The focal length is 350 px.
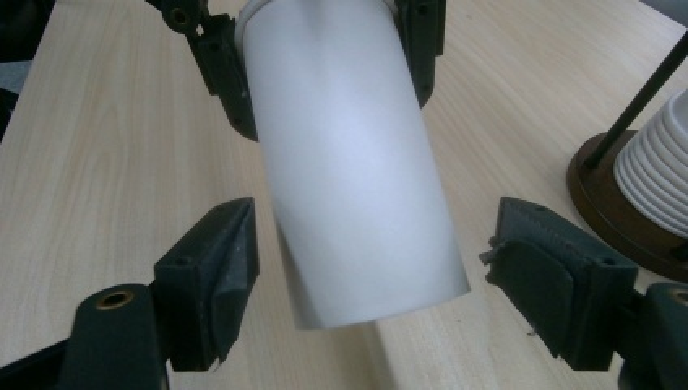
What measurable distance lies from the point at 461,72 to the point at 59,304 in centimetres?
30.4

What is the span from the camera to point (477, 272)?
0.182 meters

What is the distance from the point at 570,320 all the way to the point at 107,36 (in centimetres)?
39.1

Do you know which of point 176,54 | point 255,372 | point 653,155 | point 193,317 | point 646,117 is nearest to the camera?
point 193,317

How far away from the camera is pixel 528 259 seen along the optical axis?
0.081 metres

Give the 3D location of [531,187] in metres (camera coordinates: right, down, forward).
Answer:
(0.116, -0.005, 0.217)

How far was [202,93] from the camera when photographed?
26.6cm

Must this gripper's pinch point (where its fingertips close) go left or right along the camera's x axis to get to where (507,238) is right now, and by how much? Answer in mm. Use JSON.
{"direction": "right", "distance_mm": 34}

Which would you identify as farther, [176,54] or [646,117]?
[176,54]

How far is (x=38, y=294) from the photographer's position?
171 mm

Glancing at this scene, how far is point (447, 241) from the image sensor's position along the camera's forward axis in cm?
9.4

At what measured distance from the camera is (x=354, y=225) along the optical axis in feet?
0.284

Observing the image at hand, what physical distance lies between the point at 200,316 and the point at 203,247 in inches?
0.50

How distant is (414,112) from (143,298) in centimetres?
8.1

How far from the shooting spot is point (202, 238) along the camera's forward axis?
0.073 m

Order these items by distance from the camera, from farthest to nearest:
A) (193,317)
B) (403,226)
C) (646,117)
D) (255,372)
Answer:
(646,117) → (255,372) → (403,226) → (193,317)

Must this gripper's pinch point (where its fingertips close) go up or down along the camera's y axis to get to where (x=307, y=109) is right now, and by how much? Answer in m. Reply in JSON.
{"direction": "up", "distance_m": 0.029}

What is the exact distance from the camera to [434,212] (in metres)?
0.094

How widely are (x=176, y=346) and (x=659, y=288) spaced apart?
3.47 inches

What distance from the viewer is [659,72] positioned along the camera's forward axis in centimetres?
16.3

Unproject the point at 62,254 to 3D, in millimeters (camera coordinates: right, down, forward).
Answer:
(-148, 31, 184)

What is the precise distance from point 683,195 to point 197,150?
27.1cm

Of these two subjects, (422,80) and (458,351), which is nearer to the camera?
(422,80)

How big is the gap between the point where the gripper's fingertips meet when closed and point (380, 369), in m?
0.081

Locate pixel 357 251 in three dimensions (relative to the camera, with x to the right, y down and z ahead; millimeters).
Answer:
(3, 13, 85)

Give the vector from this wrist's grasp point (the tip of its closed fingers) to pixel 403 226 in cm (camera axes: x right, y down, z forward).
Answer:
(0.6, 0.1, -2.4)

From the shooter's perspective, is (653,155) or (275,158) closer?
(275,158)
